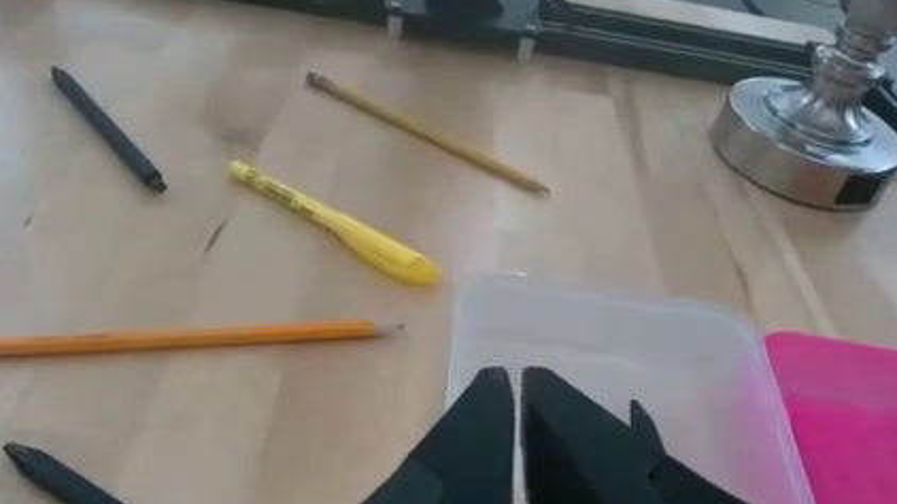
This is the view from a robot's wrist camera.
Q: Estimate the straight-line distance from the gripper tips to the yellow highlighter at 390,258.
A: approximately 242 mm
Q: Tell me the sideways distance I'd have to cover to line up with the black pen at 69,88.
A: left: 246 mm
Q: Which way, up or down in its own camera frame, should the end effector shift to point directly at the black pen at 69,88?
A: up
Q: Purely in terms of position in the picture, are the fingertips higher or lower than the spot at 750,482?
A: higher
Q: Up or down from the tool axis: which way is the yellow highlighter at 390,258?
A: down
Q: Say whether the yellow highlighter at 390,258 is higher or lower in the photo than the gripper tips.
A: higher
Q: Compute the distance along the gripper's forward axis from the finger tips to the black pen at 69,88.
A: approximately 333 mm
